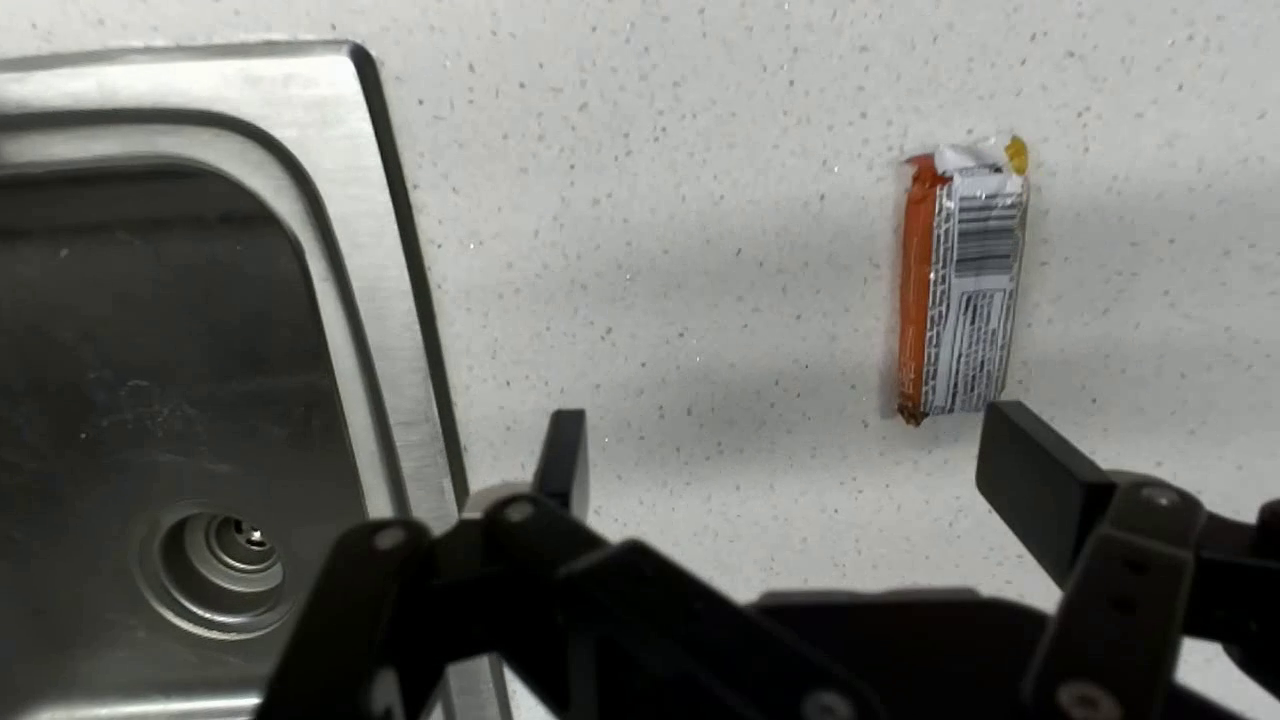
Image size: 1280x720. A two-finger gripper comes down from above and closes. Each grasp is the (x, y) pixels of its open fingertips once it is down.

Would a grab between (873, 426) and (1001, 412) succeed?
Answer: No

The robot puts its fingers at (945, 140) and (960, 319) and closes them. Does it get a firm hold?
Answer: No

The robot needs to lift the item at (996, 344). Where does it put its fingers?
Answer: [[875, 286], [1023, 276]]

